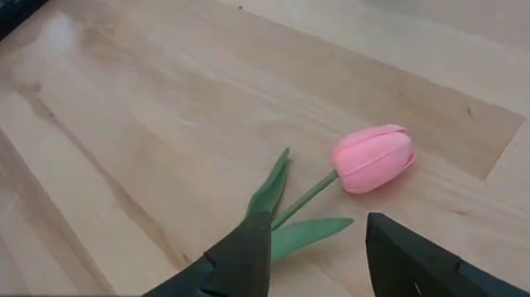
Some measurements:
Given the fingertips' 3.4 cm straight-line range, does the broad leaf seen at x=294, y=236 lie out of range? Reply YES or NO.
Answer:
YES
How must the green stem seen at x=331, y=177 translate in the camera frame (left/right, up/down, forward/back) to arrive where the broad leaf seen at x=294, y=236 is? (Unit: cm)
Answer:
2.2 cm left, then 3.0 cm down, then 1.7 cm back
